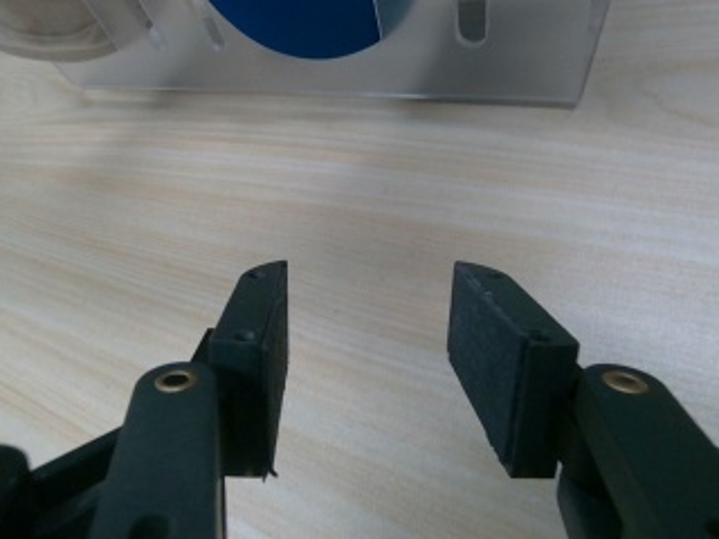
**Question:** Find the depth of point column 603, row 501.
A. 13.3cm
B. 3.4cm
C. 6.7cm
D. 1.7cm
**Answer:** C

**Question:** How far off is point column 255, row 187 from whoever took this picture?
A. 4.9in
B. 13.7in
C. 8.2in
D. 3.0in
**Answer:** C

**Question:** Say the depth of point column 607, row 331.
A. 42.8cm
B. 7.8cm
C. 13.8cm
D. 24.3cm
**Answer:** C

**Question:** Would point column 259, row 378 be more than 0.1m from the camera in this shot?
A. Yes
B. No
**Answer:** B

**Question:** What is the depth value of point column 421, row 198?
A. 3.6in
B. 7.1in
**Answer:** B

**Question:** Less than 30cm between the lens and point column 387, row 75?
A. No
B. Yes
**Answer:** B

